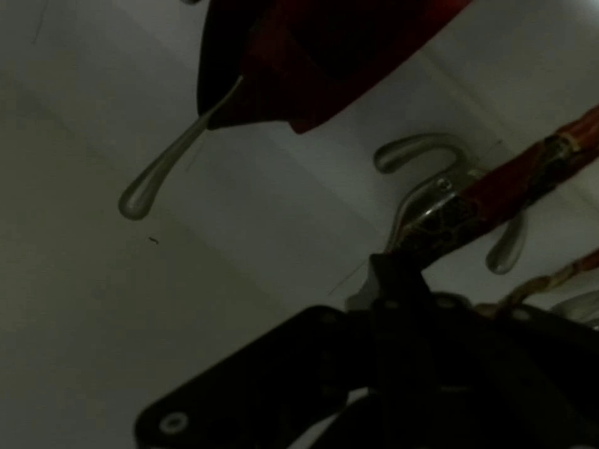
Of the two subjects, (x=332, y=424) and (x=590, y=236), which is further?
(x=590, y=236)

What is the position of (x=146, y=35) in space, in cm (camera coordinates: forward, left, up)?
(19.6, 6.5, 8.0)

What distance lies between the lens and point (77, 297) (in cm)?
18.9

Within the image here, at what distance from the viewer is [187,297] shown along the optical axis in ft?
0.705

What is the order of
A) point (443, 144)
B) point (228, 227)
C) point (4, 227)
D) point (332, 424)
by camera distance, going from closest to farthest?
1. point (332, 424)
2. point (443, 144)
3. point (4, 227)
4. point (228, 227)

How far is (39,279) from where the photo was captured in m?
0.185

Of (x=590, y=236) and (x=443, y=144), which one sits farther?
(x=590, y=236)

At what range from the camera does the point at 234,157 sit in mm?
211

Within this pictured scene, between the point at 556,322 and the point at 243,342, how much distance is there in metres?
0.143

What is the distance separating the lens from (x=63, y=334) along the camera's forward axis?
0.179 m

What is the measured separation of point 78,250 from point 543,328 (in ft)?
0.589

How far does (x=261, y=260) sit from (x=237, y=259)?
0.51 inches

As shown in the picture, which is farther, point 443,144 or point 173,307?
point 173,307

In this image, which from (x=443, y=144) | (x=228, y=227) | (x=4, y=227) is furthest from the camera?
(x=228, y=227)

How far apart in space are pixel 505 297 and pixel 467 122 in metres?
0.082

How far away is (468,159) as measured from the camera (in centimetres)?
17.8

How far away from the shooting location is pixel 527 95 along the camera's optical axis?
0.177 metres

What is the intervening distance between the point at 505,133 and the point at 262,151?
0.335 feet

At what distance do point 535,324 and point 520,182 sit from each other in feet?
0.146

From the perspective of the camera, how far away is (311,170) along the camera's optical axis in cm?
20.5

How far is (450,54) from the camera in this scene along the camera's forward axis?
177 mm

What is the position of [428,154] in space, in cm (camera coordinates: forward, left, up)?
(18.5, -5.3, 2.9)

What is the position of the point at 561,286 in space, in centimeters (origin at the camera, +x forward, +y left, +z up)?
(19.6, -11.4, -2.7)
